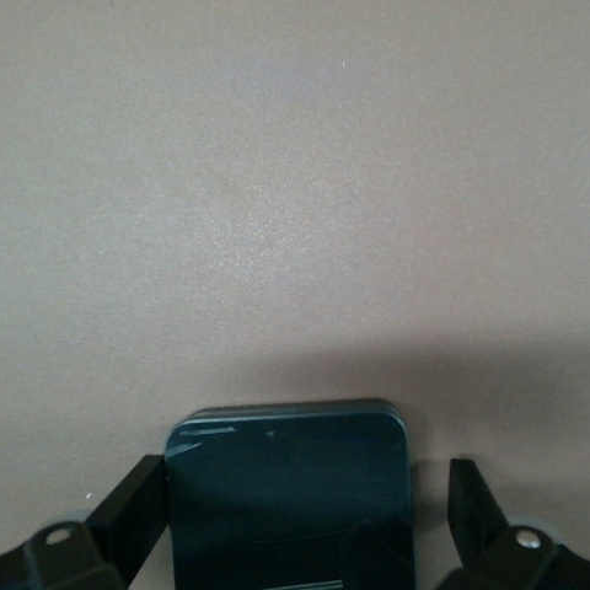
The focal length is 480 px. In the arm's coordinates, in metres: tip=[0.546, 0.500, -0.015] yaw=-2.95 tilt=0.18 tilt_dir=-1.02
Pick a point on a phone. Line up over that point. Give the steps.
Phone: pixel (291, 499)
Going straight down, the gripper lands at: (313, 470)
Offset right in the image: about -0.003 m
Offset up in the image: about -0.001 m
Image right, in the arm's axes = (cos(yaw), sin(yaw)) = (cos(-2.95), sin(-2.95)) = (-0.982, -0.190)
Image up, in the arm's axes = (-sin(yaw), cos(yaw)) = (0.190, -0.982)
Move = offset right * image right + offset up * image up = -0.003 * (-0.982, -0.190) + (-0.001) * (0.190, -0.982) = (0.003, 0.002) m
New position = tip + move = (0.546, 0.500) + (0.003, 0.002) = (0.549, 0.502) m
Distance to move = sqrt(0.003^2 + 0.002^2) = 0.004 m
Lined up before moving (within 0.02 m)? 0.004 < 0.02, so yes
